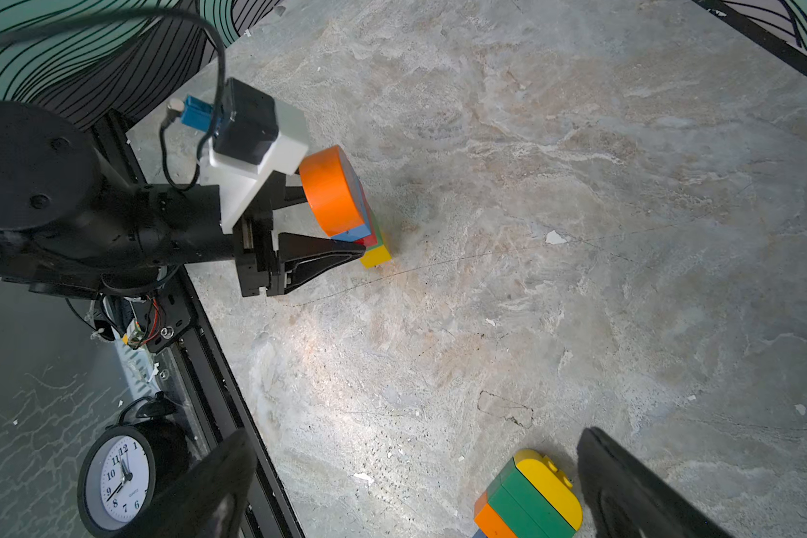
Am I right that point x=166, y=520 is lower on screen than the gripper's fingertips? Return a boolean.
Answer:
true
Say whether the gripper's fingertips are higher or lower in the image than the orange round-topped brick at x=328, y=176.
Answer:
lower
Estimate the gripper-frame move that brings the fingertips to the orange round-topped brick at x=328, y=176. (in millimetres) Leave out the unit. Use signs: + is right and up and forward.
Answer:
(-62, 34, 182)
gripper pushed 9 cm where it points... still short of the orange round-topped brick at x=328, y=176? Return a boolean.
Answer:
true
